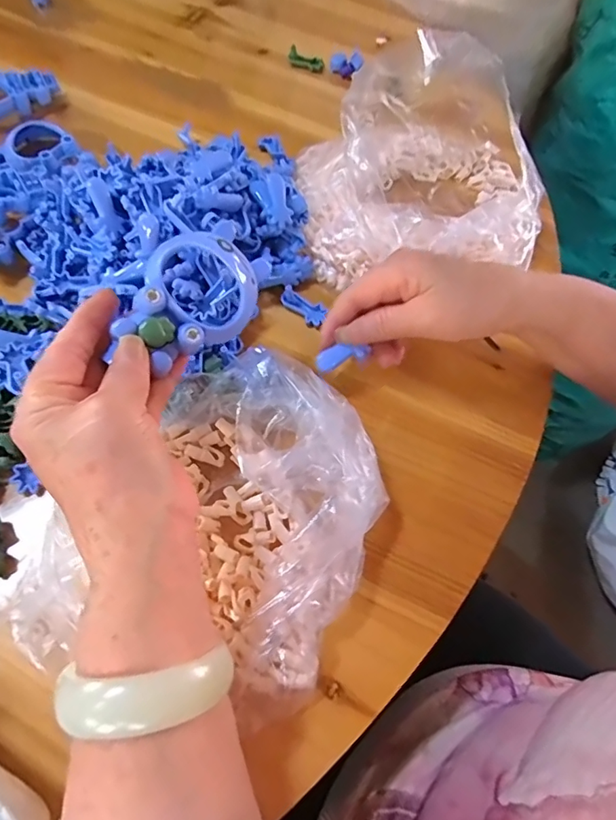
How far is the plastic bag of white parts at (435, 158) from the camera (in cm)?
39.2
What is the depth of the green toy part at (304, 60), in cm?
53.1
